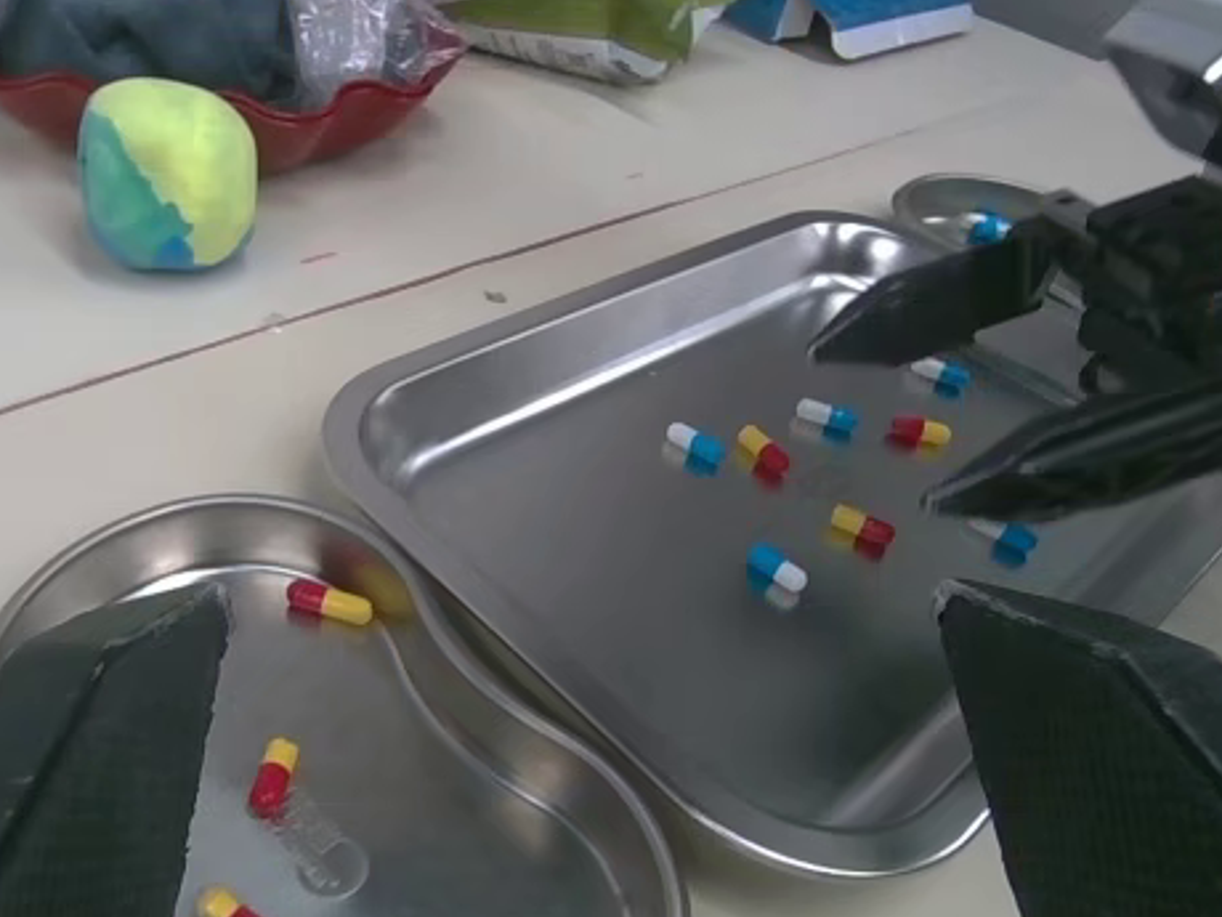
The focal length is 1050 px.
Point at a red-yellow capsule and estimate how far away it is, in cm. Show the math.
Pixel: (269, 788)
Edges: (262, 816), (287, 740)
Apparent size = √((287 − 262)² + (816 − 740)²) = 80 px
Real size ≈ 1.8 cm
Distance = focal length × real size / apparent size = 1050 × 1.8 / 80 = 23.6 cm
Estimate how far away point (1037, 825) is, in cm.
8.4
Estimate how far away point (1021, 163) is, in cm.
58.9
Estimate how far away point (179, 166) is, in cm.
35.5
